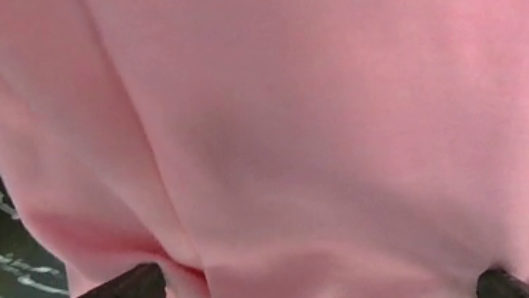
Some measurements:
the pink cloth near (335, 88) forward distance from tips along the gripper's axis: 1.1 cm
